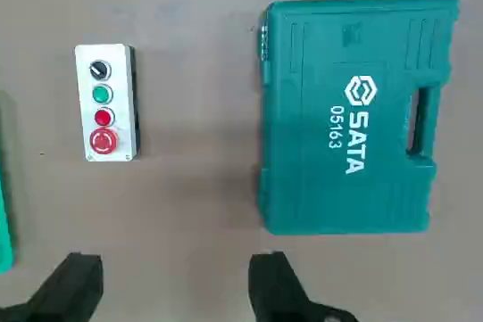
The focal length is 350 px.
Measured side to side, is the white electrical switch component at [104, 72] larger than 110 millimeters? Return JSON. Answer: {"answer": false}
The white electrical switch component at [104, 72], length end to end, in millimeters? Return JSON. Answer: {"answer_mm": 166}
